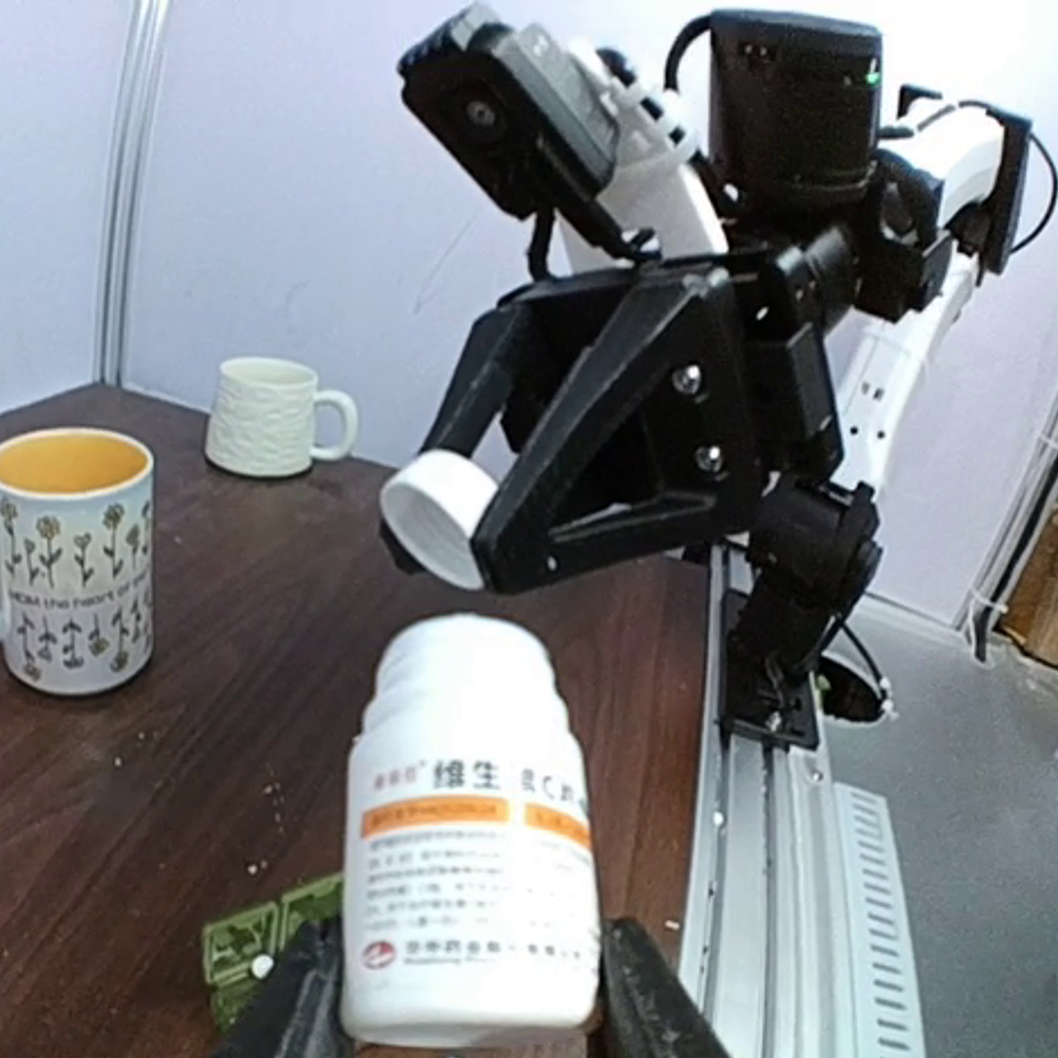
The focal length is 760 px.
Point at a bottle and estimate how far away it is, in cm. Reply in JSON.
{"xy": [470, 896], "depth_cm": 7.6}
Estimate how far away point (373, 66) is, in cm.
64.5
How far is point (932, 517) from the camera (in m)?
0.64
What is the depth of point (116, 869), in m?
0.28
